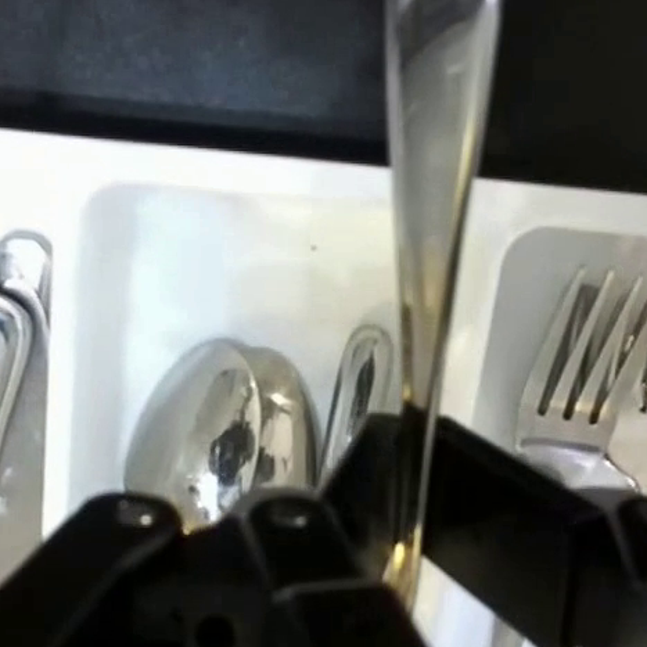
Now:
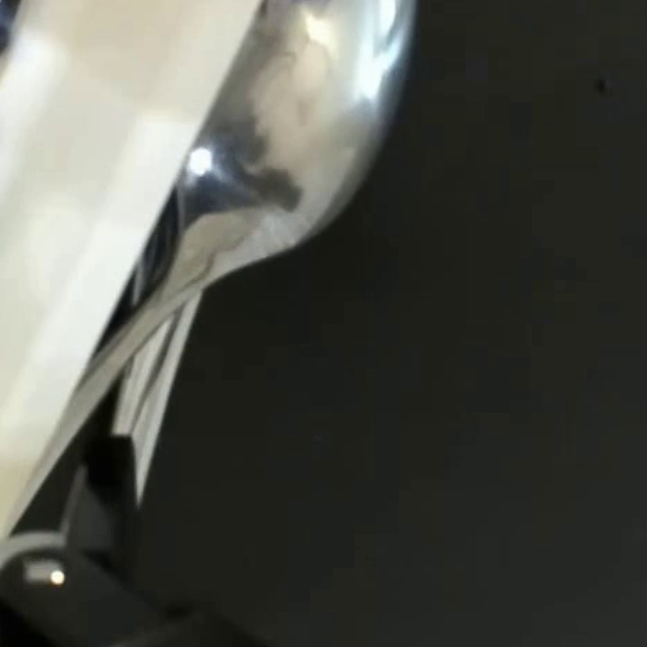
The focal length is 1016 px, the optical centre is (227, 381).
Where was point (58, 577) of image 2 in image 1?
on the gripper
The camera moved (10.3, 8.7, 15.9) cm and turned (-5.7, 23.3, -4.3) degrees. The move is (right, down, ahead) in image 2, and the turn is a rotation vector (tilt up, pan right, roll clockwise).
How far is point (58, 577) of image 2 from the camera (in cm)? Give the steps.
Match in image 1: it moves with the camera, so can't triangulate
Depth by eye ~ 11.5 cm
